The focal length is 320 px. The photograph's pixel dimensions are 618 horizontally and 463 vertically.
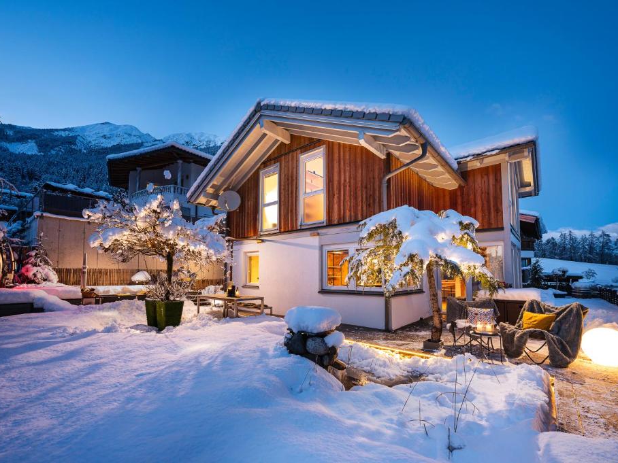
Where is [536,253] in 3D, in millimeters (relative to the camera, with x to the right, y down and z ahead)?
(31764, 3010, 44429)

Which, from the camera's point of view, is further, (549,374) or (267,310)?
(267,310)

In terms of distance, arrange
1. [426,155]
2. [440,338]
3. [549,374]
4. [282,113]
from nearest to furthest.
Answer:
[549,374], [440,338], [426,155], [282,113]

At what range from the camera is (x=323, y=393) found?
324cm

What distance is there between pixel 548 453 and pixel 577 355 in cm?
406

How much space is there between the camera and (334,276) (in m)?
9.85

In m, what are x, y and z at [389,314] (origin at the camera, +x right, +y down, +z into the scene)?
(1.81, 1.86, 7.15)

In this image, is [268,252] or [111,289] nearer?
[268,252]

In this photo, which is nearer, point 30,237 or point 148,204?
point 148,204

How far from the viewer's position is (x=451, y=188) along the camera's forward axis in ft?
33.0

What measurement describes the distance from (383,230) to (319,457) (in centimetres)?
397

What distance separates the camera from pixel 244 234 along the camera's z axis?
435 inches

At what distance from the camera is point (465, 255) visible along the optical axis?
4.86m

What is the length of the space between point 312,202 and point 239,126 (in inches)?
156

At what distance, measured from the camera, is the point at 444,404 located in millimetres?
3092

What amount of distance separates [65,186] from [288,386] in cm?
2043

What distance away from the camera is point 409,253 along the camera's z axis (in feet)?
16.0

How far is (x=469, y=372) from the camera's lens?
4059 mm

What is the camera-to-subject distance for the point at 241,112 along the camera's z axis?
55.5 metres

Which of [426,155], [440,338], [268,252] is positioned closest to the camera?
[440,338]

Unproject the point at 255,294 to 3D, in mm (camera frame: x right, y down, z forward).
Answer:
(-1753, 2072, 10482)

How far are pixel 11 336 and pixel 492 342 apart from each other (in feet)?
28.2

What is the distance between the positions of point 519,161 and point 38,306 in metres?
14.7
